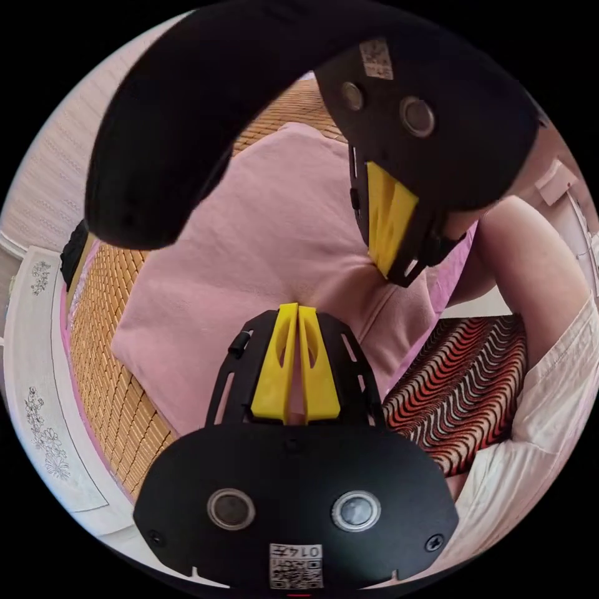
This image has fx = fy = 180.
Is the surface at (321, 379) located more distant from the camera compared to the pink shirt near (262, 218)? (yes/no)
No
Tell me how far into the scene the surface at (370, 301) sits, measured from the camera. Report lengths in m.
It's about 0.156 m away.
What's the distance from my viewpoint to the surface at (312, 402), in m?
Roughly 0.065 m from the viewpoint.
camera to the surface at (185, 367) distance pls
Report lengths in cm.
Approximately 15.8 cm.
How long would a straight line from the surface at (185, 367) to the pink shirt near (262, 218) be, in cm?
It comes to 18.1 cm.
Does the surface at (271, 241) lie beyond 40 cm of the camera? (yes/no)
No
